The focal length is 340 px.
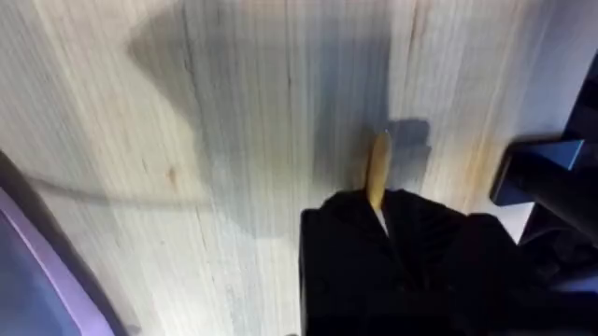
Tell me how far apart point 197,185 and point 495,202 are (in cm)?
19.2

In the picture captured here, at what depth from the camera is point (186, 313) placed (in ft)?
0.736

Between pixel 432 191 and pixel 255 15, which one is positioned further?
pixel 432 191

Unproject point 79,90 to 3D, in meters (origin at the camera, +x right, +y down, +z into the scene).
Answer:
(-0.092, -0.034, 0.144)

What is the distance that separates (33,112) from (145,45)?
57 mm

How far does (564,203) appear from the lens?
0.627 feet

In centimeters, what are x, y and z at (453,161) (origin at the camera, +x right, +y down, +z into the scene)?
(9.5, -0.6, 20.6)

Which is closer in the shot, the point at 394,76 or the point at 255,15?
the point at 255,15

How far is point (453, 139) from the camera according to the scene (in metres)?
0.198

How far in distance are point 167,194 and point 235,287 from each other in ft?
0.272

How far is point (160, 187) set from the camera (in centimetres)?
17.4

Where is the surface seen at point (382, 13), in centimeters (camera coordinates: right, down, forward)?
(3.9, -7.2, 15.4)

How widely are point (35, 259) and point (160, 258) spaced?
0.191 feet

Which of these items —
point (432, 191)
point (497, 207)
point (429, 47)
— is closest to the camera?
point (429, 47)

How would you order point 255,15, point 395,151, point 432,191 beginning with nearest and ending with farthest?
1. point 255,15
2. point 395,151
3. point 432,191

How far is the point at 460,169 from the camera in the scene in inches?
8.31

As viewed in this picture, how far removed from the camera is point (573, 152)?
21.5cm

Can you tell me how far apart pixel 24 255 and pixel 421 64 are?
208 mm

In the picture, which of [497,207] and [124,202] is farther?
[497,207]

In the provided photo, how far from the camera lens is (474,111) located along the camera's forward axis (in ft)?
0.627

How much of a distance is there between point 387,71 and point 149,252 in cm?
16.2

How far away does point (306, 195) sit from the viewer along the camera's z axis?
196 millimetres

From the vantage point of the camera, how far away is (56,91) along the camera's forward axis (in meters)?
0.142
